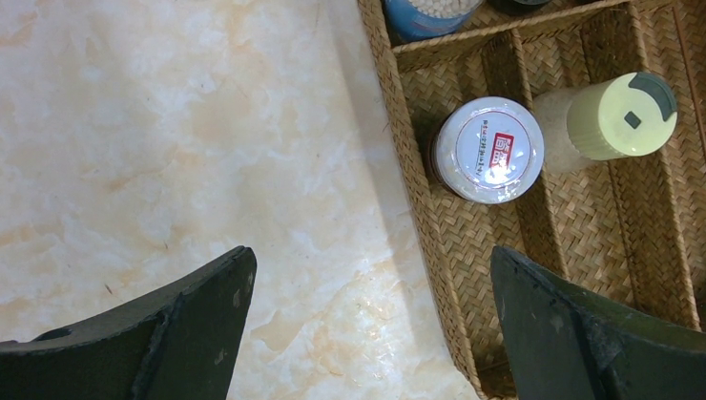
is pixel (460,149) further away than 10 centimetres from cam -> yes
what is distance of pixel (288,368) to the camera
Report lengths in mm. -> Roughly 335 millimetres.
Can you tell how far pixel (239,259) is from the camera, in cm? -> 13.4 centimetres from the camera.
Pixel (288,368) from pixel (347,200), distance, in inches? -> I get 5.7 inches.
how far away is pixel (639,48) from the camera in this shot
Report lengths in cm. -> About 26.8 centimetres.
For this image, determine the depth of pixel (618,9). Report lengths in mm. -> Somewhere near 277 millimetres.
